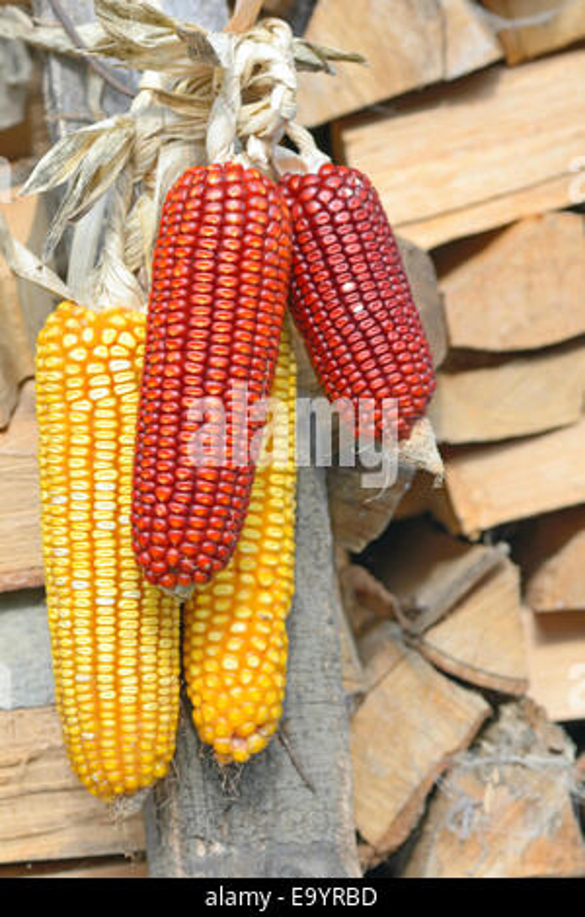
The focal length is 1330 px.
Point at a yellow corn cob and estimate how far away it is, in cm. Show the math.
Location: (100, 557)
Edges: (77, 307), (123, 791)
Size in the image = sqrt((123 - 77)**2 + (791 - 307)**2) = 486 px
True size ~ 19.4 cm
Depth = focal length * true size / size in the image = 1330 * 19.4 / 486 = 53.1 cm
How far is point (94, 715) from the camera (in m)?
0.53
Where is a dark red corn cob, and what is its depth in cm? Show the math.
Location: (207, 363)
Edges: (176, 590), (234, 164)
Size in the image = sqrt((234 - 176)**2 + (590 - 164)**2) = 430 px
True size ~ 16.5 cm
Depth = focal length * true size / size in the image = 1330 * 16.5 / 430 = 51.0 cm
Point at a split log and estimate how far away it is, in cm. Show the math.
Location: (404, 738)
Edges: (385, 857), (416, 652)
Size in the image = sqrt((416 - 385)**2 + (857 - 652)**2) = 207 px
True size ~ 10.7 cm
Depth = focal length * true size / size in the image = 1330 * 10.7 / 207 = 68.7 cm
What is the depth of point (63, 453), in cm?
53.2
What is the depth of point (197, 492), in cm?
50.4
